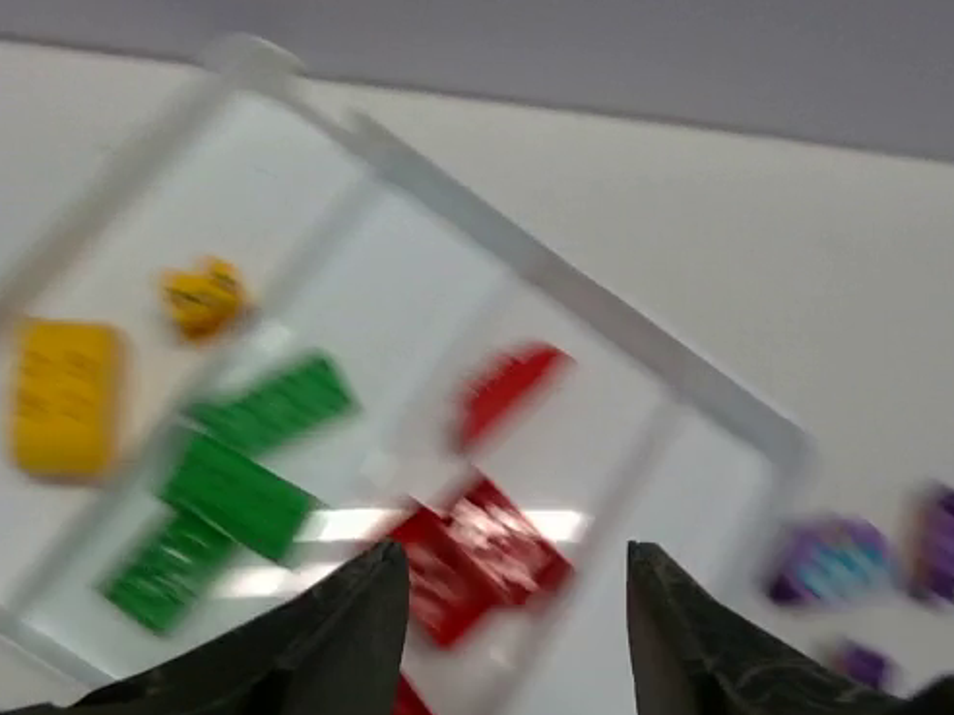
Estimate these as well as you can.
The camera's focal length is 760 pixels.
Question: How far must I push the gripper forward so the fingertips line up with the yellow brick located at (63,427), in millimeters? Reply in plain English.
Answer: The axial distance from the jaws to the yellow brick located at (63,427) is 113 mm.

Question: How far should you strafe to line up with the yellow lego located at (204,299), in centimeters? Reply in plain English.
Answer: Centering the tool tip on the yellow lego located at (204,299) calls for a sideways translation of 13.5 cm to the left.

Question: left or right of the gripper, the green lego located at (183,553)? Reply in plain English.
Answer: Aligning the TCP with the green lego located at (183,553) requires a shift to the left.

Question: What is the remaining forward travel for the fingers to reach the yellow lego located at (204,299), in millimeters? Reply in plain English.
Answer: The remaining forward travel before the fingers are even with the yellow lego located at (204,299) is 171 mm.

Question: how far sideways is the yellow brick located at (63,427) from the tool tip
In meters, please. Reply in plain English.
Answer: Centering the tool tip on the yellow brick located at (63,427) calls for a sideways translation of 0.179 m to the left.

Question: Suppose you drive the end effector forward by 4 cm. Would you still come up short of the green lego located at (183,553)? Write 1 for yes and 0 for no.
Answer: 1

